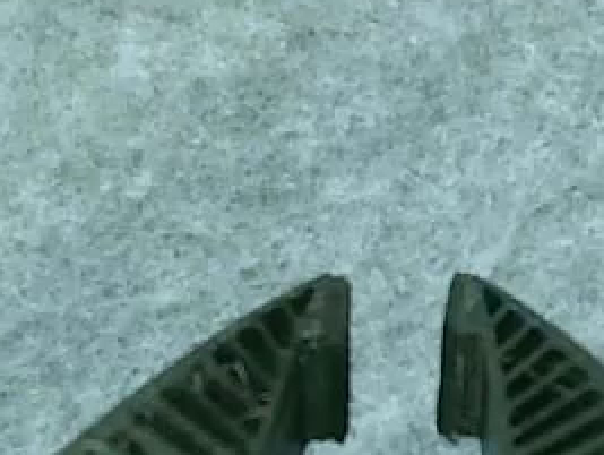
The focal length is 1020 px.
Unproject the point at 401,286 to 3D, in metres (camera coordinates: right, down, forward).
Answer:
(0.015, 0.009, 0.156)

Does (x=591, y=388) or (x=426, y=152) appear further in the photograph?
(x=426, y=152)

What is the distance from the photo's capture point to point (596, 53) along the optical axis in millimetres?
155

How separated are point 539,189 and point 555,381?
54 millimetres

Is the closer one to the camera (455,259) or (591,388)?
(591,388)

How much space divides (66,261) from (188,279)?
19 millimetres

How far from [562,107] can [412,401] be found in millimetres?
50

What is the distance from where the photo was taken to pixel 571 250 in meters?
0.153

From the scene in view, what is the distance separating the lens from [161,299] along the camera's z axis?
162 millimetres

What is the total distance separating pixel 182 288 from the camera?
162 mm

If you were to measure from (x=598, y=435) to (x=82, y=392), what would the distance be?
0.293 feet

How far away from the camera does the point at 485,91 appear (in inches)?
6.20

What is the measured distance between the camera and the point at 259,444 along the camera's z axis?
9.8 cm

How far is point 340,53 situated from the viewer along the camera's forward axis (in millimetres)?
162

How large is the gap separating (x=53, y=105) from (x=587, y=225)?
0.285 feet

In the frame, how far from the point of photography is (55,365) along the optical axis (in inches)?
6.45

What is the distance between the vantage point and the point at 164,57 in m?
0.167

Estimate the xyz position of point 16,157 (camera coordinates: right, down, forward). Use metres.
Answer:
(-0.045, -0.011, 0.168)

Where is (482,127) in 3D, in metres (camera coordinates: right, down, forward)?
(0.028, -0.015, 0.157)
